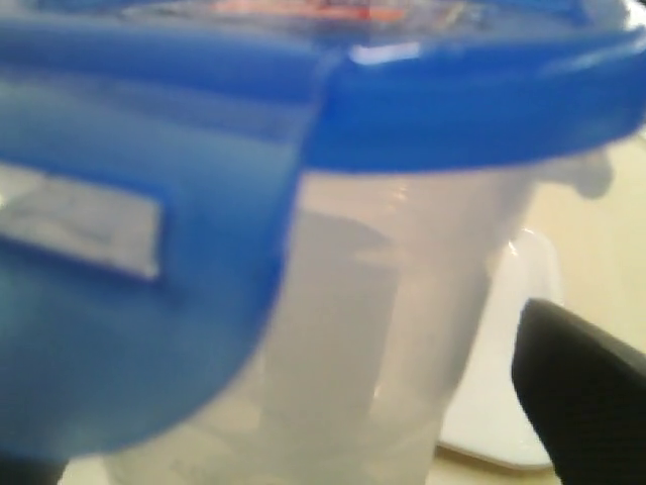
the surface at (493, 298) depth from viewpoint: 284 millimeters
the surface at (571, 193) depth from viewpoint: 407 millimeters
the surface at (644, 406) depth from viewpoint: 75 millimeters
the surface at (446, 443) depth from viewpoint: 202 millimeters
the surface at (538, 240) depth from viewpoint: 338 millimeters
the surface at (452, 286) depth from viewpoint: 293 millimeters
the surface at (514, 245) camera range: 333 millimeters
